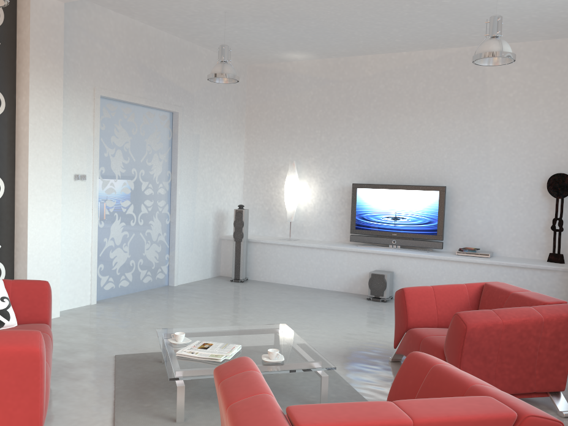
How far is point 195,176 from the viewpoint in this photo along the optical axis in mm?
8086

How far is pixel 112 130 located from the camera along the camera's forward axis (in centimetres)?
672

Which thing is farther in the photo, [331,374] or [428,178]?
[428,178]

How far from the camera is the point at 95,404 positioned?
3582 millimetres

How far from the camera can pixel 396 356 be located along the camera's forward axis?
15.3 feet

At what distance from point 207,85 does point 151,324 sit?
403cm

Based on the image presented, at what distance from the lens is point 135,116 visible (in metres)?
7.05

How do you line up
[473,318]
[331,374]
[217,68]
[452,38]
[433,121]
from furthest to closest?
[433,121] → [452,38] → [217,68] → [331,374] → [473,318]

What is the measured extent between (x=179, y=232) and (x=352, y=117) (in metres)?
3.13

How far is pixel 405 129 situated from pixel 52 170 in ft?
15.9

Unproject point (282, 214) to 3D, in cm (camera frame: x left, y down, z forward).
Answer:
(3, 3, 894)

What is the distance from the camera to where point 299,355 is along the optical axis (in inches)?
151

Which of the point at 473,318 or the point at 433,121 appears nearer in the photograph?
the point at 473,318

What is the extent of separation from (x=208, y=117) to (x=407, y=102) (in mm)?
2973

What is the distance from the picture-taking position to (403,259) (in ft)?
24.3

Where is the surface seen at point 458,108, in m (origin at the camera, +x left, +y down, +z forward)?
(-2.44, -1.46, 7.59)

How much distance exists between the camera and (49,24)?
5510 mm

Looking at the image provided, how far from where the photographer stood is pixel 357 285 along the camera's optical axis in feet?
25.3

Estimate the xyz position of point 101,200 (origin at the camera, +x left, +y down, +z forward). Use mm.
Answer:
(2225, -157, 6622)

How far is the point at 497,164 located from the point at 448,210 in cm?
90

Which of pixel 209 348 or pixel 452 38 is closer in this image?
pixel 209 348

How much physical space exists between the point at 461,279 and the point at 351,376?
3.29 meters

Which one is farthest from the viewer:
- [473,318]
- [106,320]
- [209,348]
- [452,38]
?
[452,38]
